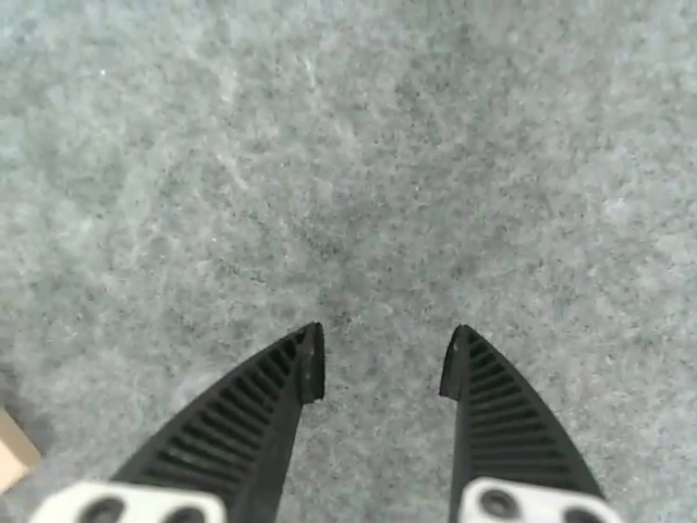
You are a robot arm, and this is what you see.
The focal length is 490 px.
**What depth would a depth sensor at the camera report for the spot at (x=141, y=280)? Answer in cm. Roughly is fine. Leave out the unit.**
14

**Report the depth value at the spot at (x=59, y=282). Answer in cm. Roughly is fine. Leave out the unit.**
14

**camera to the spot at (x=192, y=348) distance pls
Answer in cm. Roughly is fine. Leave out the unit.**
14

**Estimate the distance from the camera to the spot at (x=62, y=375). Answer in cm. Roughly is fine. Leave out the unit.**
14

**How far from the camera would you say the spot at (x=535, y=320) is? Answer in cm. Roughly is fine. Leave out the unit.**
15

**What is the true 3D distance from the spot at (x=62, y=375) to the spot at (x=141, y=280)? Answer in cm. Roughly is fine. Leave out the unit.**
3

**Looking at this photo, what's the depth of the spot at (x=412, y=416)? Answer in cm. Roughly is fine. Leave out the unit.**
15

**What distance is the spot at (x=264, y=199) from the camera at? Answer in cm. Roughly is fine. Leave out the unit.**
14

